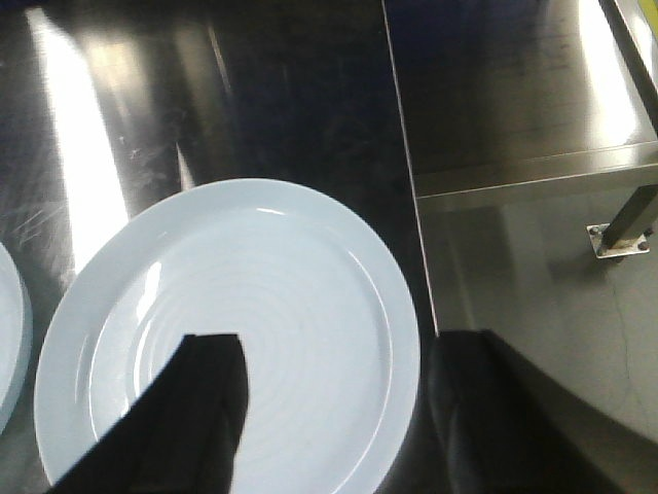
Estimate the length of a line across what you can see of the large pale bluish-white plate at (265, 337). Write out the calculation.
Physical size ≈ 18.3 cm
Edges: (52, 323), (417, 347)
Apparent size = √((417 - 52)² + (347 - 323)²) = 366 px
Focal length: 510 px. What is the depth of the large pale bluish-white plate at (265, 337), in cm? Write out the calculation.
Depth = focal length × physical size / apparent size = 510 × 18.3 / 366 = 25.5 cm
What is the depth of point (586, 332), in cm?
100.1
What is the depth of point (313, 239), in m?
0.278
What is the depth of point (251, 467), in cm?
23.5
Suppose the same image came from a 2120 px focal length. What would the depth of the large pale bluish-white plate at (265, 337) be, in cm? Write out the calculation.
Depth = focal length × physical size / apparent size = 2120 × 18.3 / 366 = 106.0 cm
